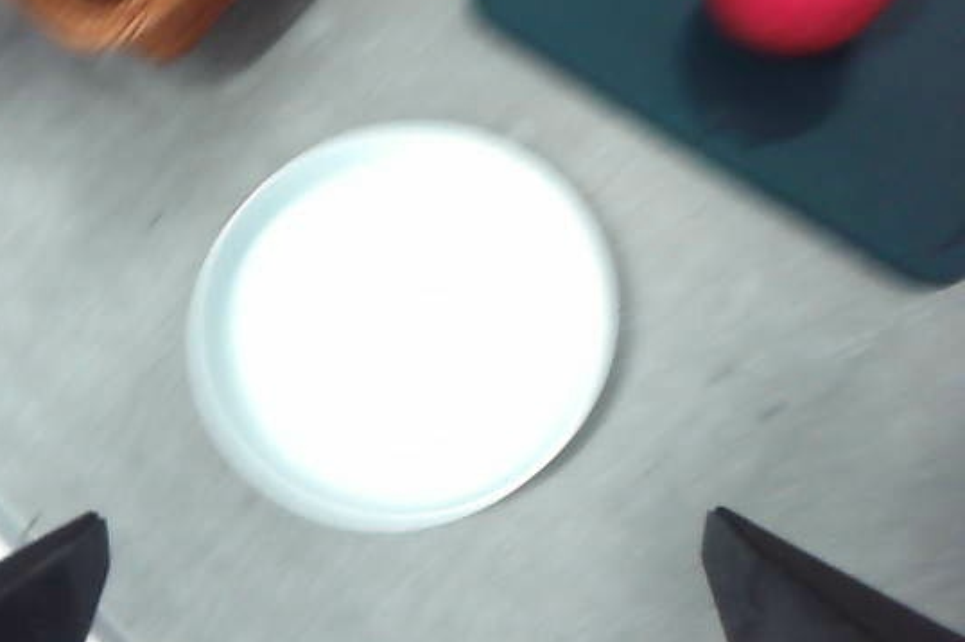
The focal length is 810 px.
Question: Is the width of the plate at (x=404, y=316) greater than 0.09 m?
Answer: yes

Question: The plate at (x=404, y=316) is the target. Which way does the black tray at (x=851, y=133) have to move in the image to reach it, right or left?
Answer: left

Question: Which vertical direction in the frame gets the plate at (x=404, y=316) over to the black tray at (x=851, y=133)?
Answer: up

